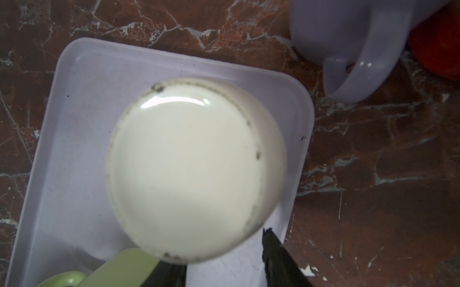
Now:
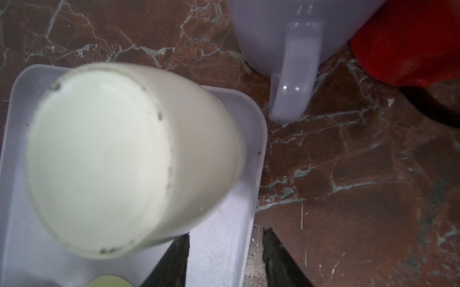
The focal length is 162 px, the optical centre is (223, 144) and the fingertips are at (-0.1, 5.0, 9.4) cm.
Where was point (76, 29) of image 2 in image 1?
[122, 7]
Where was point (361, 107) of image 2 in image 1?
[412, 100]
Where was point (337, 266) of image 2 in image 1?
[374, 260]
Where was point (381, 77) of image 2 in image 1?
[438, 71]
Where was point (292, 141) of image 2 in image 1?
[335, 130]
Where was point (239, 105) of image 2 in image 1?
[285, 89]
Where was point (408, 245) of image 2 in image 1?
[454, 245]
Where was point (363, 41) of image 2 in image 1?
[422, 34]
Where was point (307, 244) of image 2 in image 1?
[343, 235]
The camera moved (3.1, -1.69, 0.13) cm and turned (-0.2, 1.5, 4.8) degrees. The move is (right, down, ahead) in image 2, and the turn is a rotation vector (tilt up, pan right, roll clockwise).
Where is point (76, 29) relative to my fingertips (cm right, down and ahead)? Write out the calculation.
Same point in image 1: (122, 7)
Lens distortion: small
With the camera's turn undone = (122, 7) rotated by (0.2, -1.5, -4.8) degrees = (104, 13)
Parallax in x = 104 - 76 = 28 px
Pixels from centre = 104 - 223 = -119 px
Depth = (focal length * move right - pixels from centre * move ahead) / parallax = (162 * 3.1 - (-119) * 0.13) / 28 = (502.2 - (-15.47)) / 28 = 517.67 / 28 = 18.5 cm
Right of the camera ~ -16.8 cm
Down from the camera ~ -12.4 cm
Offset = (right, down, depth) - fingertips = (-16.8, -12.4, 18.5) - (-0.1, 5.0, 9.4) = (-16.7, -17.4, 9.1) cm
Between the fingers? no
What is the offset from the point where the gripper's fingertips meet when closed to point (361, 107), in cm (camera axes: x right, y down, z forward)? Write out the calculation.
Same point in image 1: (412, 100)
Lens distortion: small
With the camera's turn undone = (412, 100) rotated by (0.2, -1.5, -4.8) degrees = (398, 86)
Parallax in x = 398 - 361 = 37 px
Pixels from centre = 398 - 223 = 175 px
Depth = (focal length * move right - pixels from centre * move ahead) / parallax = (162 * 3.1 - 175 * 0.13) / 37 = (502.2 - 22.75) / 37 = 479.45 / 37 = 13.0 cm
Right of the camera = (x - centre x) * depth / focal length = (361 - 223) * 13.0 / 162 = 11.1 cm
Down from the camera = (y - centre y) * depth / focal length = (107 - 144) * 13.0 / 162 = -3.0 cm
Offset = (right, down, depth) - fingertips = (11.1, -3.0, 13.0) - (-0.1, 5.0, 9.4) = (11.2, -8.0, 3.6) cm
Between the fingers? no
